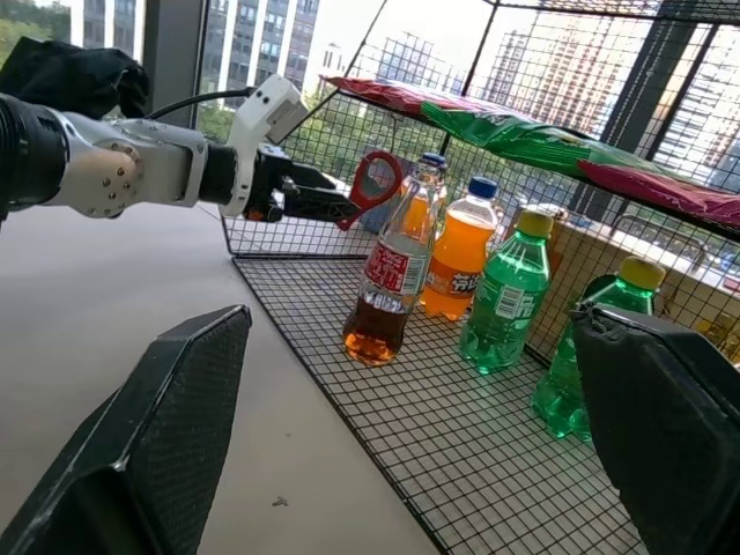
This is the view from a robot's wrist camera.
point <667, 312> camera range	15 in.
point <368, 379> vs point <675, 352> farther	Point <368, 379>.
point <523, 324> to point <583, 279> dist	4 in.
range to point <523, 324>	15 in.
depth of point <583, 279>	17 in.
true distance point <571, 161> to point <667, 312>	9 in.
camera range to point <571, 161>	10 in.
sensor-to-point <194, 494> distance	3 in.
